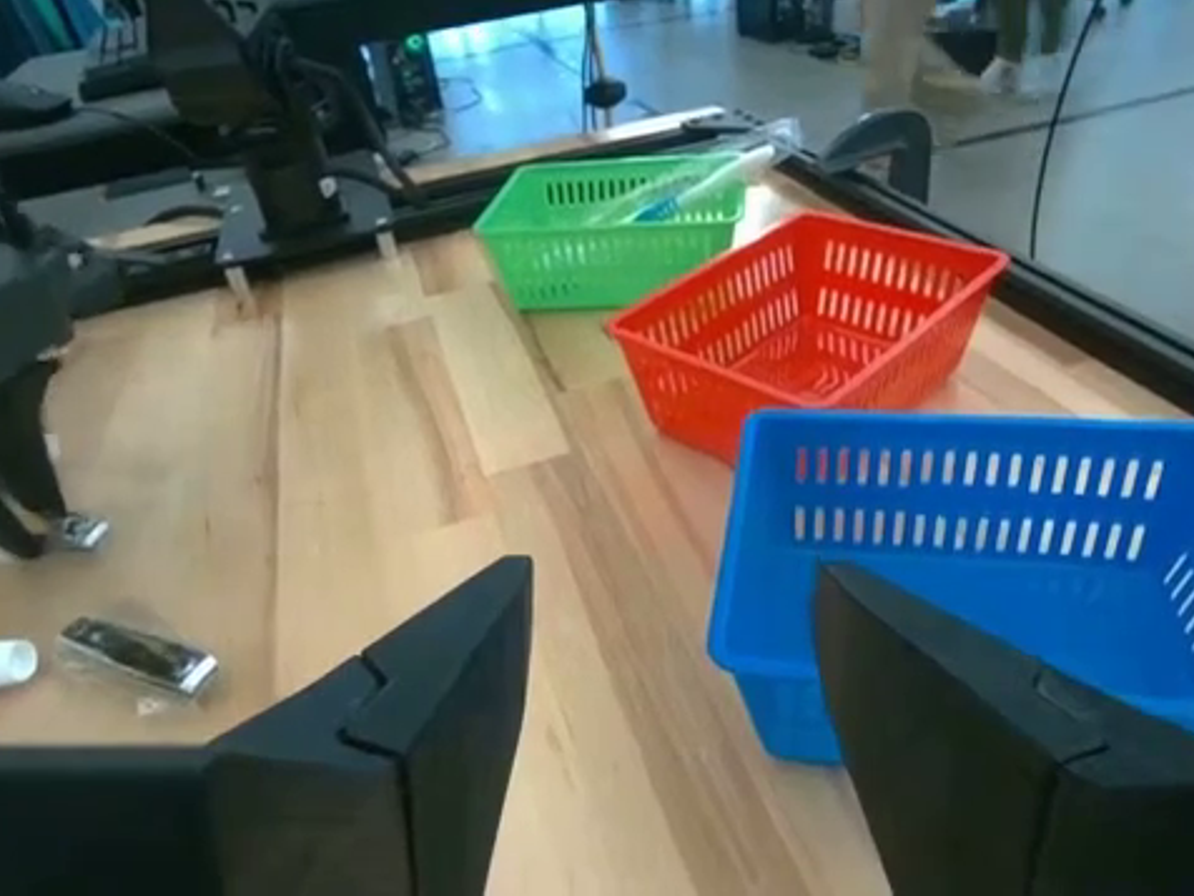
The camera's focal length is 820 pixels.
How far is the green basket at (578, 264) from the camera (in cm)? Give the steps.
Real size ≈ 14.3 cm
Edges: (483, 240), (733, 226)
Size in pixels = √((733 − 483)² + (240 − 226)²) = 250 px
Depth = focal length × real size / size in pixels = 820 × 14.3 / 250 = 46.9 cm
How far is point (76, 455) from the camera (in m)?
0.42
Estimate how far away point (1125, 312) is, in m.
0.38
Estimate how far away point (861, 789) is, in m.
0.09
